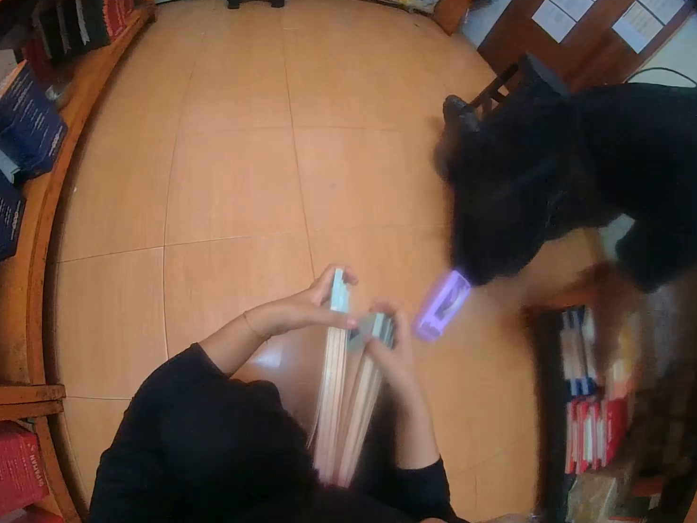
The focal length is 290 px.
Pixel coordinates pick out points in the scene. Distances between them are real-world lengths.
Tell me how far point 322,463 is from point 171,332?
0.503 meters

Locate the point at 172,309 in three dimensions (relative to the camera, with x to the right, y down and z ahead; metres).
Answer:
(-0.438, 0.116, 0.621)

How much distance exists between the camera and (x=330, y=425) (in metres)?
0.332

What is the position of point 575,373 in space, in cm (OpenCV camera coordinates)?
(72.0, 33.8, 65.5)

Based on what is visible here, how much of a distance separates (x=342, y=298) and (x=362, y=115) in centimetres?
85.6

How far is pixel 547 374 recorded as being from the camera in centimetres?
76.7

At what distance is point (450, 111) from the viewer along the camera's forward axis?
2.952 feet

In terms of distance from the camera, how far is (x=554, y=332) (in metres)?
0.764

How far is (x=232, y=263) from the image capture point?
2.320ft

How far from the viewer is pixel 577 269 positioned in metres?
0.878

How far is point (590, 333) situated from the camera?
62.9 centimetres

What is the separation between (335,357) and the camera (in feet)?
1.190

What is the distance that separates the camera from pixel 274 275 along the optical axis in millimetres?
734

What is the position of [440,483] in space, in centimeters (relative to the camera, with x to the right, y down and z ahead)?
(14.9, 34.2, 33.8)
